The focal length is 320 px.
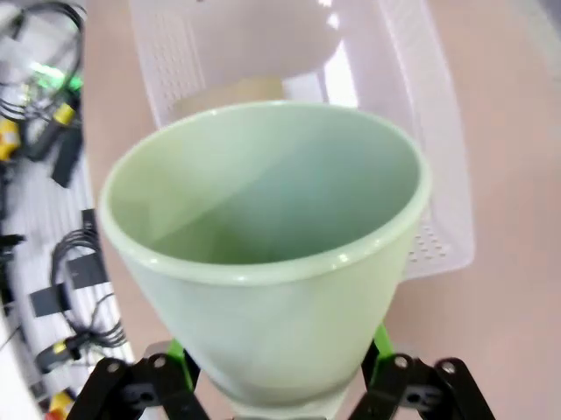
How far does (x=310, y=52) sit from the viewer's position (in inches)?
11.98

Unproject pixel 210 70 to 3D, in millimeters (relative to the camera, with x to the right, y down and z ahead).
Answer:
(-79, -170, 327)

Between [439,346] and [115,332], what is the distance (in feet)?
1.78

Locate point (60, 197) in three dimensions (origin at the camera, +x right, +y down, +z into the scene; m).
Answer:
(-0.457, -0.049, 0.551)

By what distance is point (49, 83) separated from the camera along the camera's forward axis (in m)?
0.50

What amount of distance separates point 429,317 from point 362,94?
235 millimetres

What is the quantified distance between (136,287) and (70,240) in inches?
11.21

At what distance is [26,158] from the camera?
22.65 inches

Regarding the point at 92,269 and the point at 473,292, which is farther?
the point at 92,269

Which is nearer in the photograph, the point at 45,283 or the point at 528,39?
the point at 528,39

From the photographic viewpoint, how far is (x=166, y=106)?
228 mm

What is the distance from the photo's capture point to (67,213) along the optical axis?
547mm

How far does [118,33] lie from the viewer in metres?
0.36

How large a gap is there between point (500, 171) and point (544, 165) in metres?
0.06

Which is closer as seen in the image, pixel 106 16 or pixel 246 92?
pixel 246 92

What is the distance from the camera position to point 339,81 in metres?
0.30

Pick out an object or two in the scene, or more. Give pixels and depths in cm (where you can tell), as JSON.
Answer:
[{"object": "basket", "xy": [429, 157]}, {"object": "brown cup", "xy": [232, 92], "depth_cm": 19.9}, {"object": "green cup", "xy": [264, 246]}]

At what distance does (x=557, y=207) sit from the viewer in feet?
0.83
